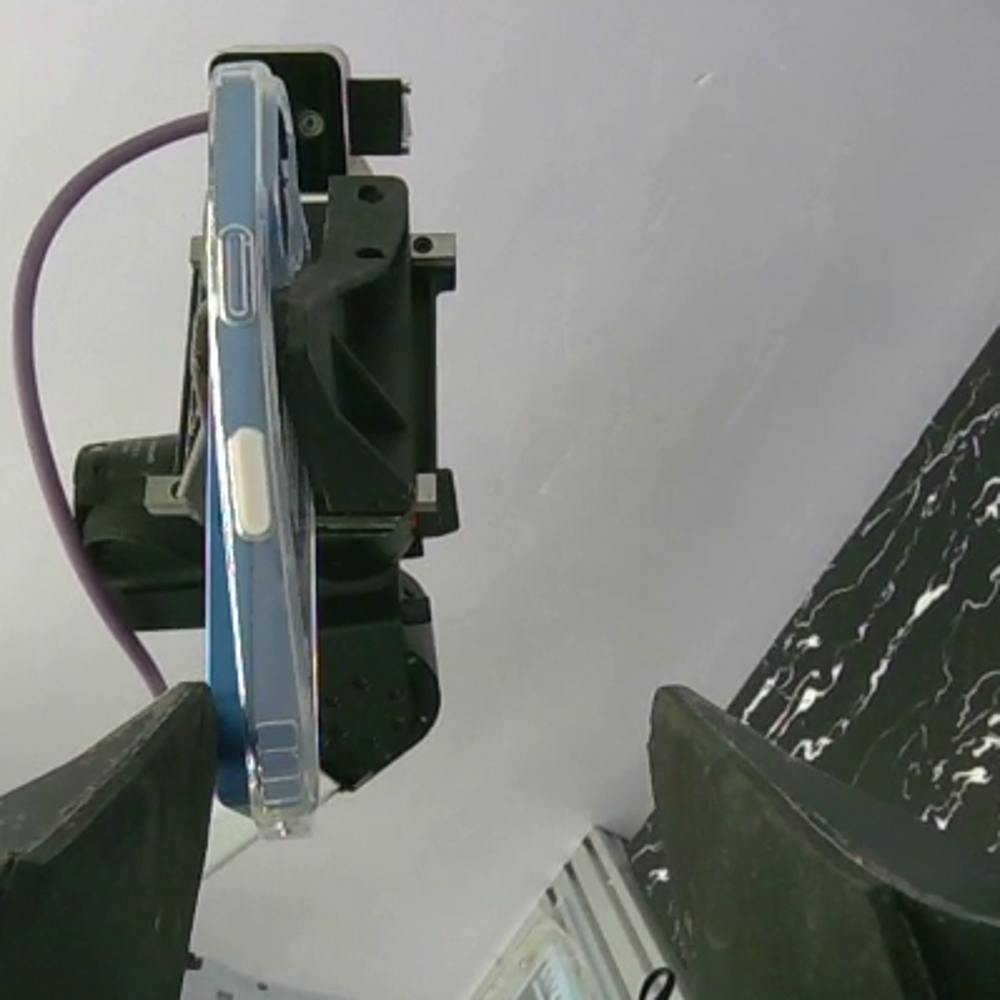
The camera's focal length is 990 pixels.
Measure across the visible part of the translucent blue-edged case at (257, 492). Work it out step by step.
Physical span ≈ 14.4 cm
Endpoints: (249, 63), (265, 835)
Apparent span = sqrt((265 - 249)^2 + (835 - 63)^2) = 772 px
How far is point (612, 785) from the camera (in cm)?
85.7
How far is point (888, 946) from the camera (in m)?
0.067
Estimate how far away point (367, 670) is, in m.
0.368
